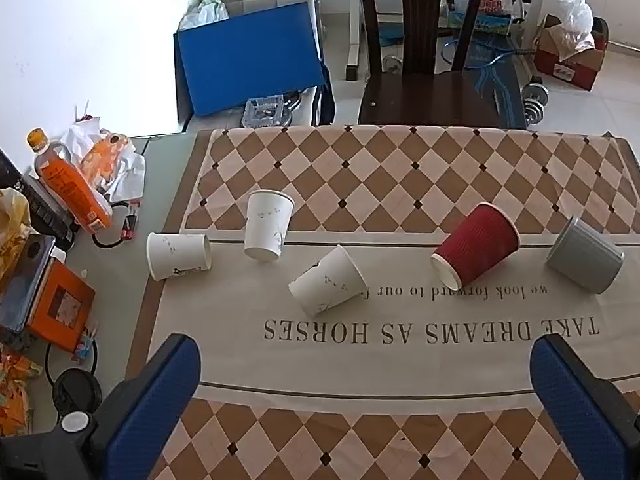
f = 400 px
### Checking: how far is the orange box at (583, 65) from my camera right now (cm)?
190.1 centimetres

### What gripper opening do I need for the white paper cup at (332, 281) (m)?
0.061 metres

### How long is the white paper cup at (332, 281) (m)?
0.089 metres

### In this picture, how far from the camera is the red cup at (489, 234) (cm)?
53.1 centimetres

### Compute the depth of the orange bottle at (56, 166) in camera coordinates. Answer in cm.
49.7 centimetres

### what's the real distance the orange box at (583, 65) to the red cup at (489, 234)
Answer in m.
1.951 metres

